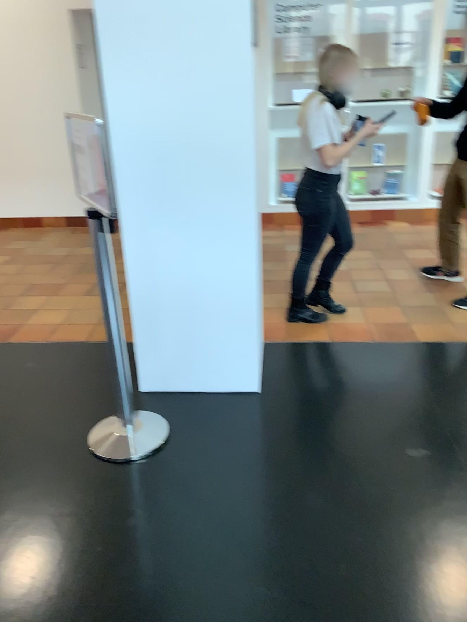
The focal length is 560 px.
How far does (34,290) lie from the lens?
430cm

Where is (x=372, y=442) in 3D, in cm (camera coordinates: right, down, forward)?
(60, 56, 241)

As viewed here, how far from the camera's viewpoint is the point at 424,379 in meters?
2.87

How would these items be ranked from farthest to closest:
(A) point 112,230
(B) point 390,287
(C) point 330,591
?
(B) point 390,287
(A) point 112,230
(C) point 330,591

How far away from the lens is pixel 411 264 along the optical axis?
4510 millimetres

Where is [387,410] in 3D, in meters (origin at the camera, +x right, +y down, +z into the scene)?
(0.72, 0.47, 2.63)

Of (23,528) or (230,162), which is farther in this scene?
(230,162)

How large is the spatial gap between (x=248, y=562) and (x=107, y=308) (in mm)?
1078

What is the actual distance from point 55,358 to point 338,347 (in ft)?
5.39

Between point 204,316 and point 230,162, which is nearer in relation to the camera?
point 230,162

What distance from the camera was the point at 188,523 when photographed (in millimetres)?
2006

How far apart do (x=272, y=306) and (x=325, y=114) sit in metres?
1.38

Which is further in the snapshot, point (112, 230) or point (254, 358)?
point (254, 358)

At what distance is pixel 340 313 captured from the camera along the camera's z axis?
3628 millimetres

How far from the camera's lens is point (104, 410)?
106 inches

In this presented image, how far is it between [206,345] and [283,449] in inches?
24.9

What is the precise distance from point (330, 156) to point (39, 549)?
2274mm

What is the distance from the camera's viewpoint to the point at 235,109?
7.39ft

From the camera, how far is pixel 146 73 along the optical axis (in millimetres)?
2224

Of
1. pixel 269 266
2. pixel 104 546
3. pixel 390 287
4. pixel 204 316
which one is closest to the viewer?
pixel 104 546

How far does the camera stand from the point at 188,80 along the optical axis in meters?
2.22

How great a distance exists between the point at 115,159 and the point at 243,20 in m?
0.76

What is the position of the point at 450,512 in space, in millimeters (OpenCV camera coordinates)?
(781, 726, 2026)
